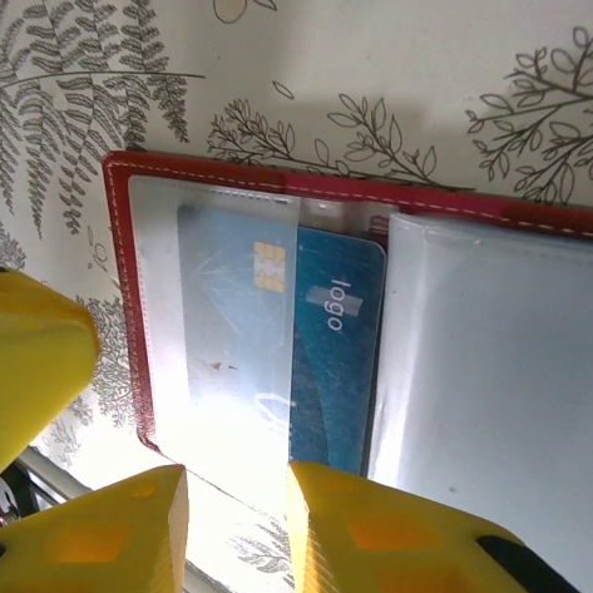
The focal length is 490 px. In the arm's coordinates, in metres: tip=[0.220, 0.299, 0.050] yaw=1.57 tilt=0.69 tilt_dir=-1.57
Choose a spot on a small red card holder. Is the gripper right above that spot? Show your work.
Small red card holder: pixel (577, 222)
Going straight down, the gripper lands at: (321, 405)
Error right in the image ≈ 0.039 m
Error up in the image ≈ 0.050 m
Image right, in the arm's axes = (cos(yaw), sin(yaw)) = (cos(1.57), sin(1.57)) = (0.001, 1.000)
Image up, in the arm's axes = (-sin(yaw), cos(yaw)) = (-1.000, 0.001)
Move = error right × image right + error up × image up = 0.039 × (0.001, 1.000) + 0.050 × (-1.000, 0.001) = (-0.050, 0.039) m
Goal = tip + move = (0.220, 0.299) + (-0.050, 0.039) = (0.170, 0.338) m
Length of the move = √((-0.050)² + 0.039²) = 0.063 m
Lined up (within 0.02 m)? 0.063 ≥ 0.02, so no
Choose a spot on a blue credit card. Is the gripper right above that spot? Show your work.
Blue credit card: pixel (341, 268)
Going straight down, the gripper lands at: (321, 405)
Error right in the image ≈ 0.002 m
Error up in the image ≈ 0.035 m
Image right, in the arm's axes = (cos(yaw), sin(yaw)) = (cos(1.57), sin(1.57)) = (0.001, 1.000)
Image up, in the arm's axes = (-sin(yaw), cos(yaw)) = (-1.000, 0.001)
Move = error right × image right + error up × image up = 0.002 × (0.001, 1.000) + 0.035 × (-1.000, 0.001) = (-0.035, 0.002) m
Goal = tip + move = (0.220, 0.299) + (-0.035, 0.002) = (0.185, 0.301) m
Length of the move = √((-0.035)² + 0.002²) = 0.035 m
Lined up (within 0.02 m)? 0.035 ≥ 0.02, so no
